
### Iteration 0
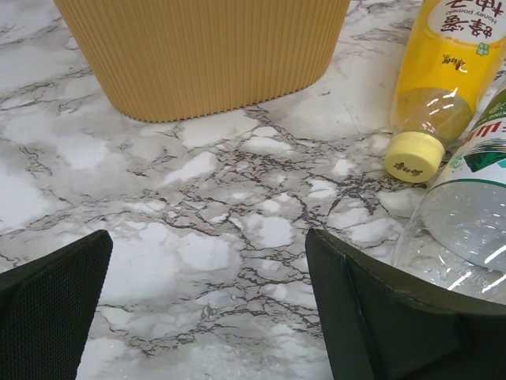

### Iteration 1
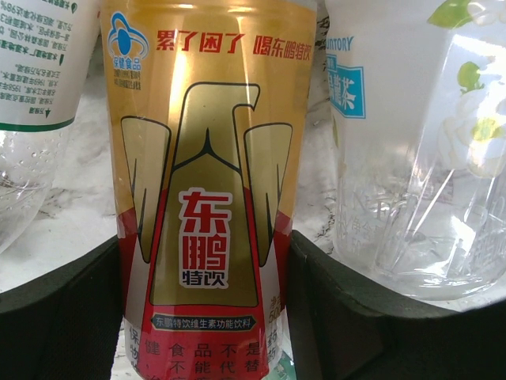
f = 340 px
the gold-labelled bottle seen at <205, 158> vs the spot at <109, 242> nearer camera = gold-labelled bottle seen at <205, 158>
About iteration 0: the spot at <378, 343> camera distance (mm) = 87
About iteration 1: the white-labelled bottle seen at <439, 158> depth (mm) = 105
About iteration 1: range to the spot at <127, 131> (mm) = 94
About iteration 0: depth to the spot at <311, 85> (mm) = 286
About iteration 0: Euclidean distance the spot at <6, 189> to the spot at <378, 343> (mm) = 254
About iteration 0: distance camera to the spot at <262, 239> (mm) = 213
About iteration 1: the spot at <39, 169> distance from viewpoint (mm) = 152
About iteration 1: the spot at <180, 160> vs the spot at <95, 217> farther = spot at <95, 217>
